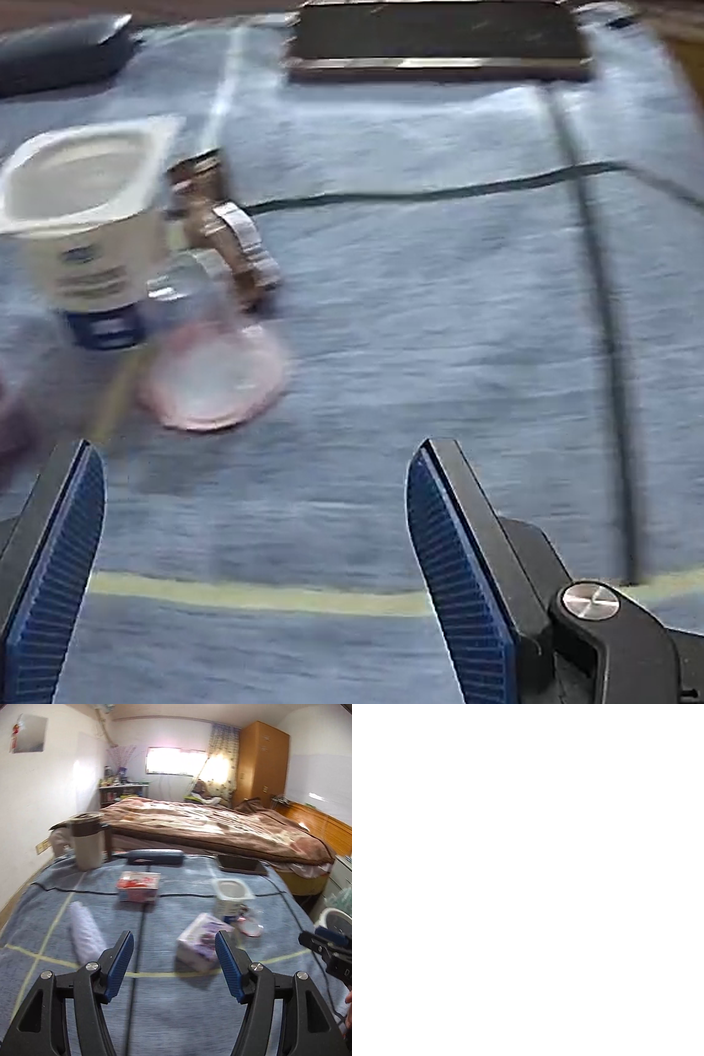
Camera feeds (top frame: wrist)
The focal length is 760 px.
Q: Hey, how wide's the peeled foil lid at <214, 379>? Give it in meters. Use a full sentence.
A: The estimated width of the peeled foil lid at <214, 379> is 0.047 m.
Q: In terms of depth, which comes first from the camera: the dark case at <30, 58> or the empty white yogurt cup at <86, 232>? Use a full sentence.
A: Comparing how far the dark case at <30, 58> and the empty white yogurt cup at <86, 232> are from the camera, the nearer is the empty white yogurt cup.
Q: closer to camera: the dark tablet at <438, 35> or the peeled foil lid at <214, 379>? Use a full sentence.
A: Of the two, the dark tablet at <438, 35> and the peeled foil lid at <214, 379>, the one nearest the camera is the peeled foil lid.
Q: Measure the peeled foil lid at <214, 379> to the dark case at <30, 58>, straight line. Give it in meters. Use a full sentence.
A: The vector from the peeled foil lid at <214, 379> to the dark case at <30, 58> has a length of 0.260 m.
